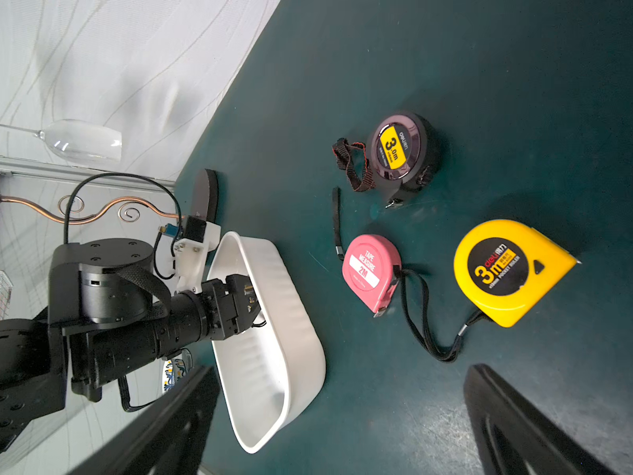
Is point (196, 176) nearer the camera than point (200, 72), or is it the reverse? Use a full sentence.
Weighing point (196, 176) against point (200, 72) for camera distance, the nearer is point (200, 72).
What depth would a depth sensor at the camera report for point (131, 268) (mm)? Use a full sentence.
Point (131, 268) lies at roughly 247 mm from the camera.
Point (200, 72) to point (17, 159), how far (mm)? Use a full sentence.
The straight-line distance between point (200, 72) and point (17, 159) is 514 mm.
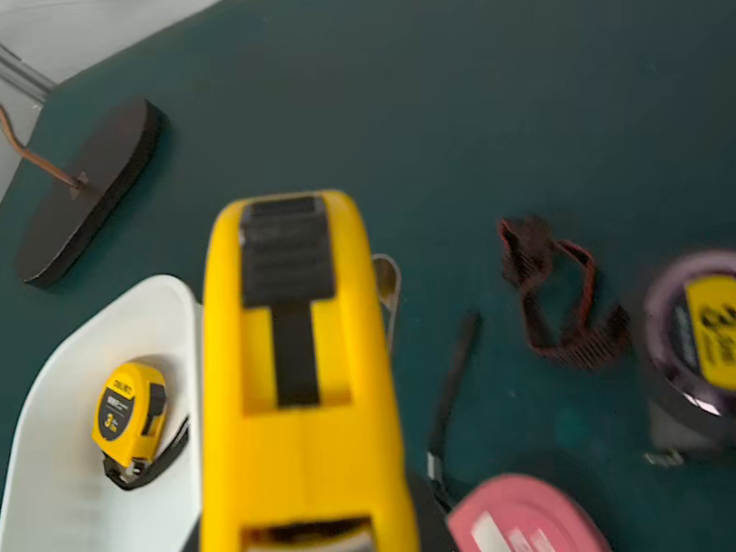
Is point (728, 441) nearer the camera than point (228, 521), or is it the reverse? Use a full sentence.
Weighing point (728, 441) against point (228, 521) for camera distance, the nearer is point (228, 521).
What depth would a depth sensor at the camera report for point (42, 189) (mm)? Use a full sentence.
Point (42, 189) lies at roughly 651 mm from the camera.
Point (323, 96) to point (454, 222), how far (mm)? Use a full sentence.
The straight-line distance between point (323, 96) and point (454, 222) is 169 mm.
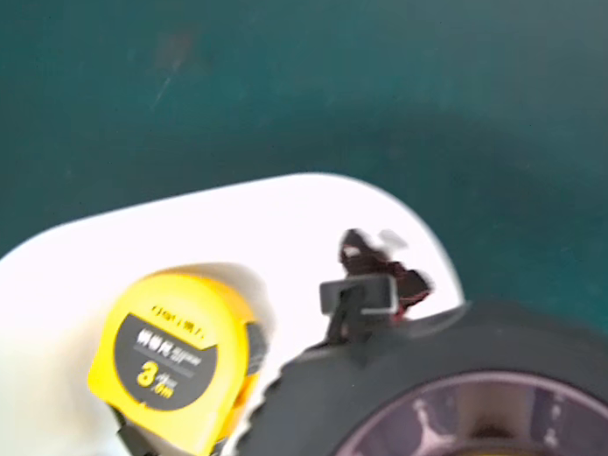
Is point (507, 51) nearer the camera than point (121, 4), or is it the reverse? Use a full sentence.
Weighing point (507, 51) against point (121, 4) for camera distance, the nearer is point (507, 51).
What depth would a depth sensor at the camera report for point (192, 50) (mm)? Use a full sentence.
Point (192, 50) lies at roughly 300 mm from the camera.
Point (404, 3) to point (192, 50), how far (mm)? Use a full sentence.
The straight-line distance between point (404, 3) and point (192, 50) is 99 mm.
